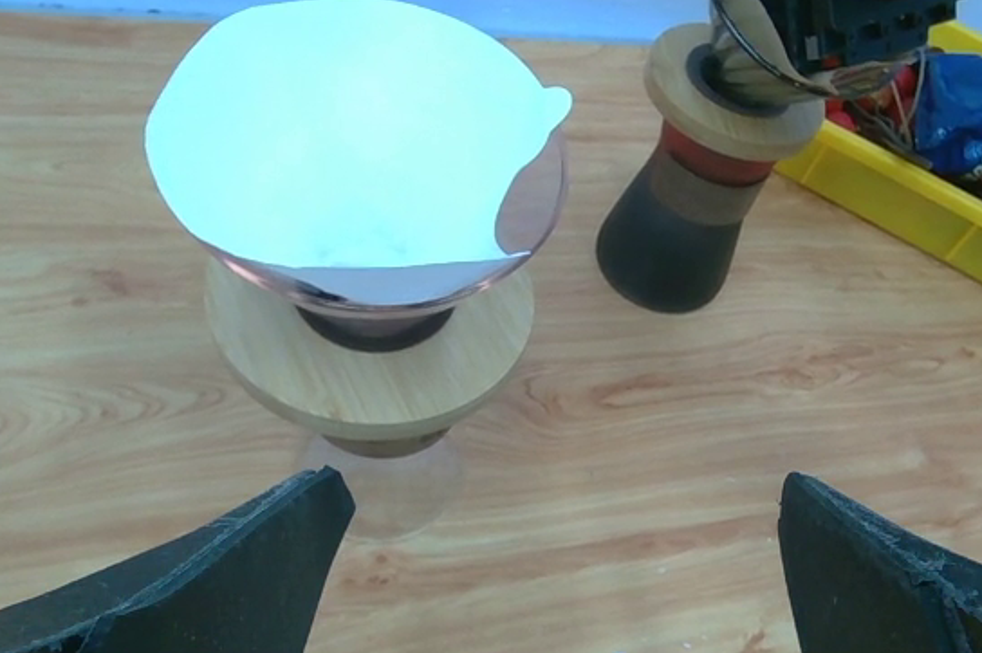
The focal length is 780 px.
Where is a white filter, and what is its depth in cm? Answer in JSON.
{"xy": [352, 119], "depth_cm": 21.6}
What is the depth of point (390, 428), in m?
0.263
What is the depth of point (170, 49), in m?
0.539
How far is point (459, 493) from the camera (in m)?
0.411
